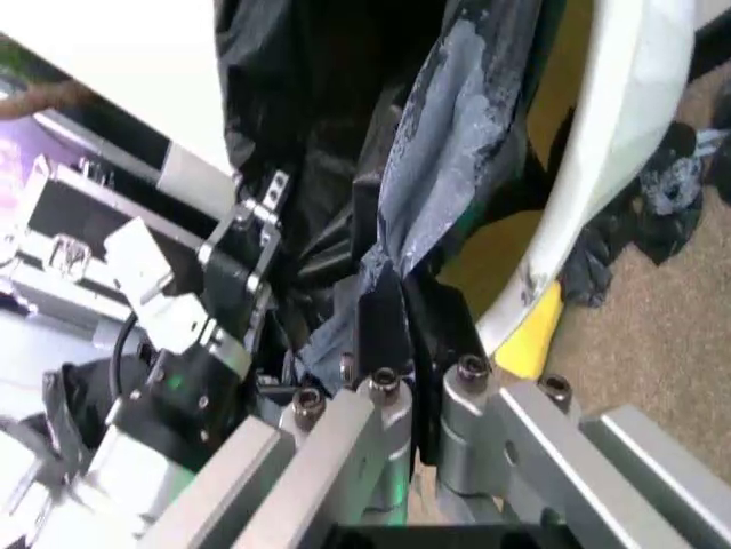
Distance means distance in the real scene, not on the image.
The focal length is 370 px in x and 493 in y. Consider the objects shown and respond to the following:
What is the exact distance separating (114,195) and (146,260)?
0.965 m

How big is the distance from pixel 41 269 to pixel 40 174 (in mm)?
179

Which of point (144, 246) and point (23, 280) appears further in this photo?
point (23, 280)

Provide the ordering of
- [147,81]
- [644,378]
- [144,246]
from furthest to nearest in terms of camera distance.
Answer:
1. [147,81]
2. [644,378]
3. [144,246]

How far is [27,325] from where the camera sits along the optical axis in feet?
3.513

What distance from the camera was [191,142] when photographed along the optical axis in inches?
25.22

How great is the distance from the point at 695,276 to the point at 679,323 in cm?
4.2

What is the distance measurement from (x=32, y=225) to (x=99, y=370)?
1.023 feet

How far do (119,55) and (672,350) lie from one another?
29.53 inches

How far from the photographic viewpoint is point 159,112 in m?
0.600

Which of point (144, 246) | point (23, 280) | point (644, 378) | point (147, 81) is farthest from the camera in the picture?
point (23, 280)

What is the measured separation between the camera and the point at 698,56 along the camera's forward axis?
0.433 meters

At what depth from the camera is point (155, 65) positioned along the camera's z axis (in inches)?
21.15

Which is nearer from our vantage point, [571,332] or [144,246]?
[144,246]

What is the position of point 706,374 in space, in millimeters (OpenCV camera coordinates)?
(329, 69, 352)

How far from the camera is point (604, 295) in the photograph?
0.456m

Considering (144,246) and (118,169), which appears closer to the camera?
(144,246)

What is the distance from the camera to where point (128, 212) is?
39.90 inches

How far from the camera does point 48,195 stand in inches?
36.59

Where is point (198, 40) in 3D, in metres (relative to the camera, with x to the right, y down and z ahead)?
(-0.223, -0.241, 0.501)

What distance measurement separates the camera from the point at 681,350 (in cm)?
37.4

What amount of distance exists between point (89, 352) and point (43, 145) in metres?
0.472

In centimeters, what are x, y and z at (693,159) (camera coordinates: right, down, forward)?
(37.8, -10.1, 42.0)
